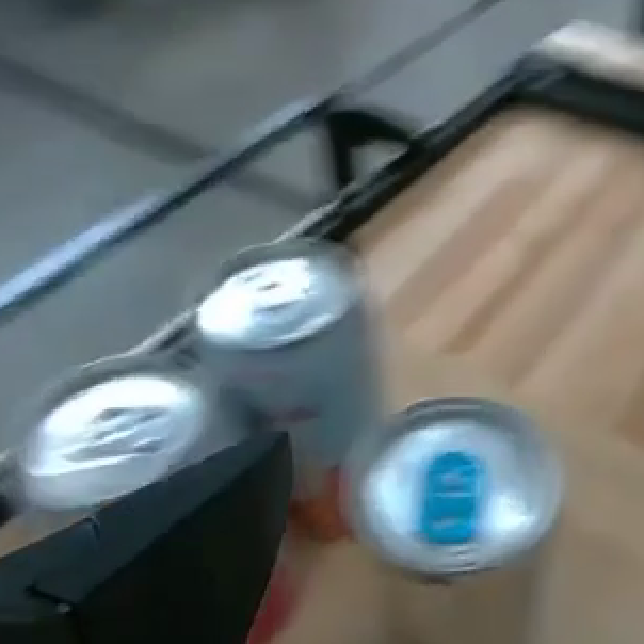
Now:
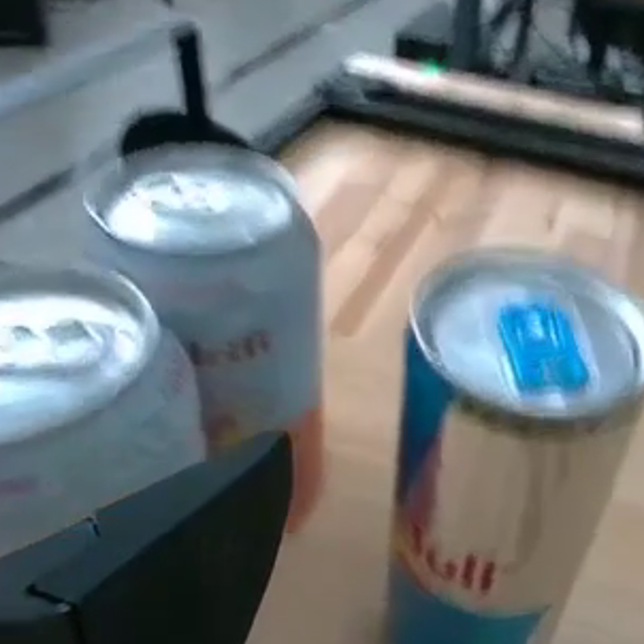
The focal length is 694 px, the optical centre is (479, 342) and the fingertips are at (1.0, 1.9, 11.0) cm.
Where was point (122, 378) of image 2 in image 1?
[175, 456]
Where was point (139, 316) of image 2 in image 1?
[200, 406]
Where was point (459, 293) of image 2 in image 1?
[413, 434]
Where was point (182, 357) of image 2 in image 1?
[238, 428]
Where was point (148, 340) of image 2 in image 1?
[201, 424]
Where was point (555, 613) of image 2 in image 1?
out of view
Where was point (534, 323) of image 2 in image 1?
[458, 476]
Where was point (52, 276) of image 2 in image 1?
[153, 366]
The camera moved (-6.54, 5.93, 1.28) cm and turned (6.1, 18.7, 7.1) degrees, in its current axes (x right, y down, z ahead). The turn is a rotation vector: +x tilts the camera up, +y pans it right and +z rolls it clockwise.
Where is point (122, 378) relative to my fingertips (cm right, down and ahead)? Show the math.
Same point in image 1: (175, 456)
Lens distortion: small
With the camera's turn undone = (175, 456) rotated by (-6.1, -18.7, -7.1) degrees = (-141, 635)
Parallax in x = -141 - 122 = -263 px
Pixels from centre = -141 - 479 = -620 px
Depth = (focal length · move right - pixels from centre · move ahead) / parallax = (694 · (-6.54) - (-620) · 1.28) / (-263) = (-4538.76 - (-793.6)) / (-263) = -3745.16 / (-263) = 14.2 cm
Right of the camera = (x - centre x) · depth / focal length = (122 - 479) · 14.2 / 694 = -7.3 cm
Down from the camera = (y - centre y) · depth / focal length = (378 - 342) · 14.2 / 694 = 0.7 cm
Offset = (right, down, depth) - fingertips = (-7.3, 0.7, 14.2) - (1.0, 1.9, 11.0) = (-8.3, -1.2, 3.2) cm
Between the fingers? no
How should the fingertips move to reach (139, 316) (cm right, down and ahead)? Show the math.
Same point in image 1: (200, 406)
Lens distortion: small
With the camera's turn undone = (200, 406) rotated by (-6.1, -18.7, -7.1) degrees = (-107, 564)
Parallax in y = 564 - 316 = 248 px
Pixels from centre = 564 - 342 = 222 px
Depth = (focal length · move down - pixels from centre · move ahead) / parallax = (694 · 5.93 - 222 · 1.28) / 248 = (4115.42 - 284.16) / 248 = 3831.26 / 248 = 15.4 cm
Right of the camera = (x - centre x) · depth / focal length = (139 - 479) · 15.4 / 694 = -7.5 cm
Down from the camera = (y - centre y) · depth / focal length = (316 - 342) · 15.4 / 694 = -0.6 cm
Offset = (right, down, depth) - fingertips = (-7.5, -0.6, 15.4) - (1.0, 1.9, 11.0) = (-8.5, -2.5, 4.4) cm
Between the fingers? no
